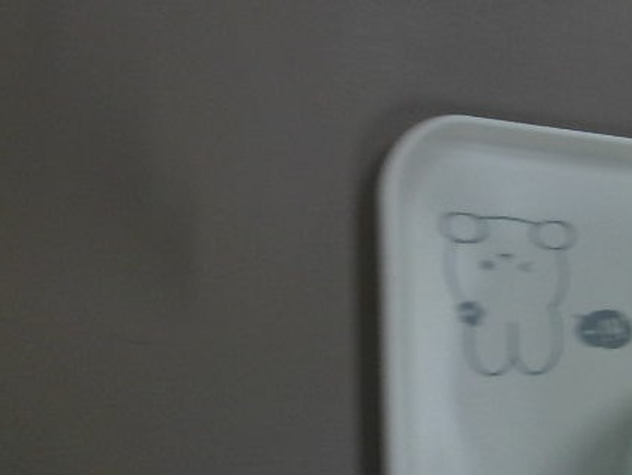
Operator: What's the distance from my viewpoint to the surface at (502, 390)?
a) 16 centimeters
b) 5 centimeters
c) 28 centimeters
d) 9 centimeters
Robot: c) 28 centimeters
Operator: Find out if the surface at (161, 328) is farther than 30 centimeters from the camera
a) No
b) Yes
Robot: a) No
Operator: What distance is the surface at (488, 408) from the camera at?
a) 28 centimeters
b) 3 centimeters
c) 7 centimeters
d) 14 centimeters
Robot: a) 28 centimeters
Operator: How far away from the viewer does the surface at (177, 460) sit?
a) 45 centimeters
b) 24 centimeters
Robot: b) 24 centimeters
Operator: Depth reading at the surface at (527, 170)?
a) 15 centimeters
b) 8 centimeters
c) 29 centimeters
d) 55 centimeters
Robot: c) 29 centimeters
